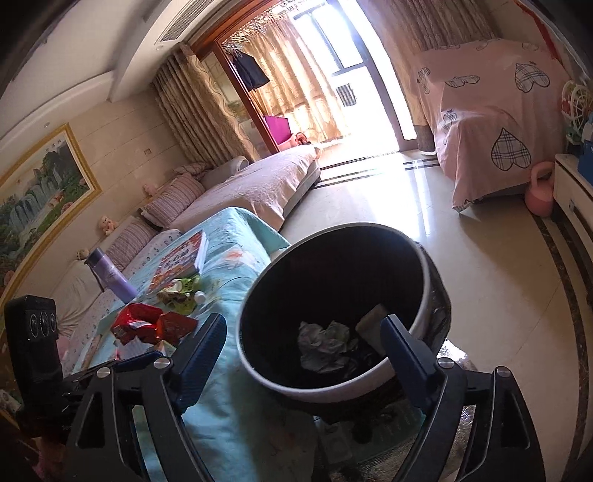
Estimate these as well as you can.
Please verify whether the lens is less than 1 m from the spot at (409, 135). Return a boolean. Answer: false
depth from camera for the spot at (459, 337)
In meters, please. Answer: approximately 0.52 m
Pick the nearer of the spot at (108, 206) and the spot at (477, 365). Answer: the spot at (477, 365)
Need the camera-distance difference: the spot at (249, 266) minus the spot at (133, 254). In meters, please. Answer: approximately -1.34 m
